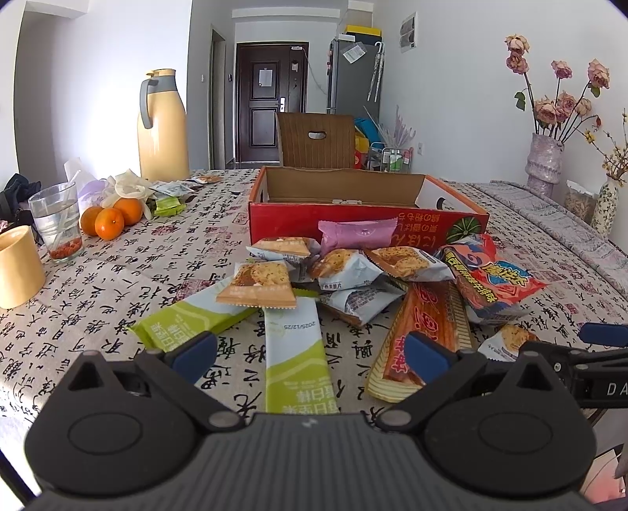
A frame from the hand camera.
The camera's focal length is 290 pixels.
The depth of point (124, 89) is 217 centimeters.
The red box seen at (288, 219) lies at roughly 35 centimeters from the camera.
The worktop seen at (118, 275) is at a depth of 31 centimeters.
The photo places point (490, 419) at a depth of 5 centimeters.
